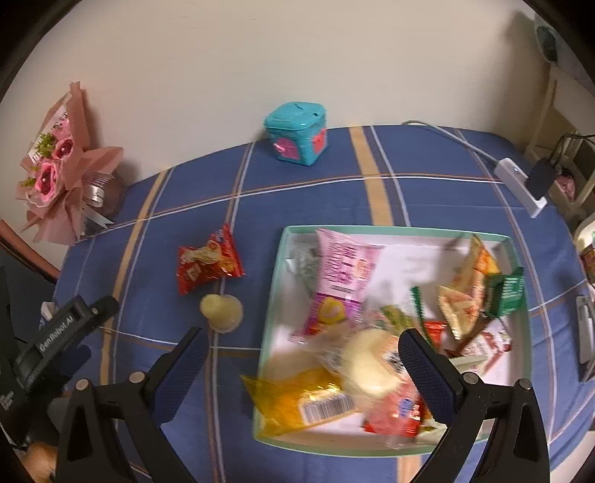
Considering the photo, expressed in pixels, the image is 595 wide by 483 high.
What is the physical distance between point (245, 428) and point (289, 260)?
197 mm

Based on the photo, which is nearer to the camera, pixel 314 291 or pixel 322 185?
pixel 314 291

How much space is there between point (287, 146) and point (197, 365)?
1.083 ft

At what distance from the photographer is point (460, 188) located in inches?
10.98

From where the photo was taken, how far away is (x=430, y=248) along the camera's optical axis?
247 mm

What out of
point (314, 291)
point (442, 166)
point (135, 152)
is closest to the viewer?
point (314, 291)

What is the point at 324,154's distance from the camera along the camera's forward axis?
35.9 centimetres

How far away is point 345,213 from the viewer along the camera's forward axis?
0.292 metres

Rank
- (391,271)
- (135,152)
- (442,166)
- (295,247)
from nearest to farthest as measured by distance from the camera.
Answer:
(391,271) < (295,247) < (442,166) < (135,152)

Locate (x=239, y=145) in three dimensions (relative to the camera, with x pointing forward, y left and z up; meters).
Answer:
(0.423, 0.130, 0.242)

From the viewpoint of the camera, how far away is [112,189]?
0.395 meters

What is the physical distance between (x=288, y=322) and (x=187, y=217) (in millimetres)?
251

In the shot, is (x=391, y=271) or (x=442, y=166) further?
(x=442, y=166)

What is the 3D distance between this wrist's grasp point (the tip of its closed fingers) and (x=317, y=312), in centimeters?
5.6

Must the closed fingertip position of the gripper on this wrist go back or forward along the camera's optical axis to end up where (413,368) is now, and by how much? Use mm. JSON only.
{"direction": "back", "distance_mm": 46}

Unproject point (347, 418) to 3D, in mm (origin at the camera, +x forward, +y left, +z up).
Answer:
(183, -46, -154)

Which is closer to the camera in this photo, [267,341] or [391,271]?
[267,341]

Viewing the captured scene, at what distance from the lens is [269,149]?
394 millimetres

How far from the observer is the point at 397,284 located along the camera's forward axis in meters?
0.236

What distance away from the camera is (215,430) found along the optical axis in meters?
0.193

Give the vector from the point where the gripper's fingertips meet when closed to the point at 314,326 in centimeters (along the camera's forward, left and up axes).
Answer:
(5.4, -1.0, -1.7)

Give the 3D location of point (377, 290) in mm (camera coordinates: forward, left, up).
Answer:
(238, -82, -32)

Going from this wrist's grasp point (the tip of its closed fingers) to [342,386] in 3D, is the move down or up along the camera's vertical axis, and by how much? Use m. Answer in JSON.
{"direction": "down", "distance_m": 0.059}

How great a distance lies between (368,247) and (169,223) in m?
0.333

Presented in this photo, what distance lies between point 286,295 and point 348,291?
9.0 centimetres

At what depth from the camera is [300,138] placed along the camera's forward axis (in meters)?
0.300

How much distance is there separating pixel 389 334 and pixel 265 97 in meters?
0.420
